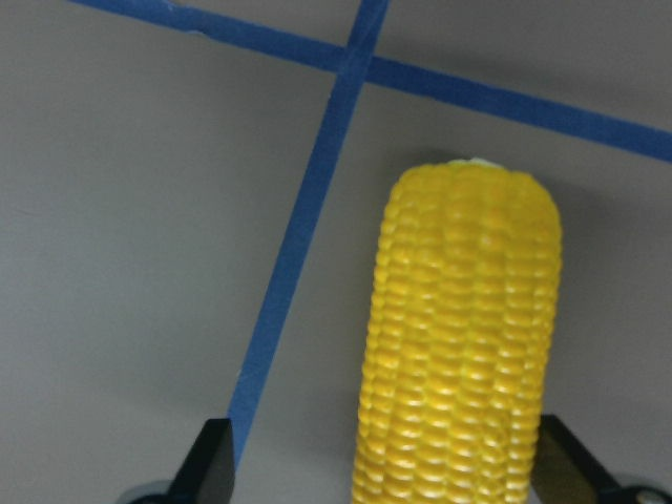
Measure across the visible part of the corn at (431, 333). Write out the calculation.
Actual size ≈ 4.7 cm
Opposite edges: (369, 326), (548, 347)
Apparent size = √((548 − 369)² + (347 − 326)²) = 180 px
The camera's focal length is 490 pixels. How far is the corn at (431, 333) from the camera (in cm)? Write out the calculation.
Depth = focal length × actual size ÷ apparent size = 490 × 4.7 ÷ 180 = 12.8 cm
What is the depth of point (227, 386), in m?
0.172
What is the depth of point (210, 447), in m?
0.127
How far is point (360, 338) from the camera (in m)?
0.167
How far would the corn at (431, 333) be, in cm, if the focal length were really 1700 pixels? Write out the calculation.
Depth = focal length × actual size ÷ apparent size = 1700 × 4.7 ÷ 180 = 44.4 cm
